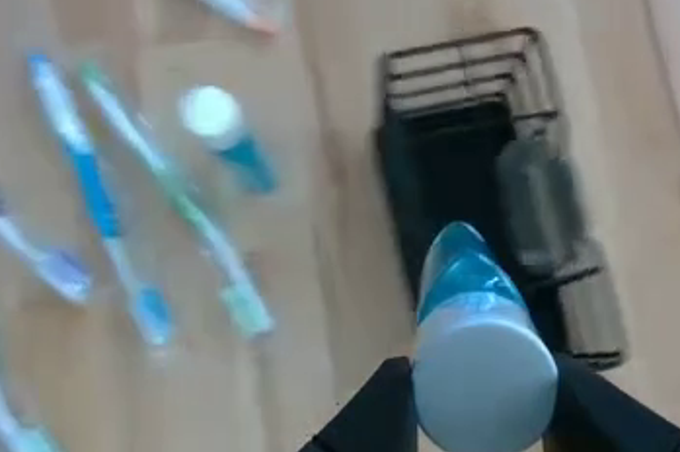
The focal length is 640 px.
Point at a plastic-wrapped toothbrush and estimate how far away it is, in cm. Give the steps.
Position in the image: (244, 301)
Edges: (95, 65), (264, 331)
Size in pixels = √((264 − 95)² + (331 − 65)²) = 315 px
True size ≈ 18.3 cm
Distance from the camera = focal length × true size ÷ size in pixels = 640 × 18.3 ÷ 315 = 37.2 cm
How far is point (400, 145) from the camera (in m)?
0.350
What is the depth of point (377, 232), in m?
0.366
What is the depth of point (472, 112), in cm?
36.9
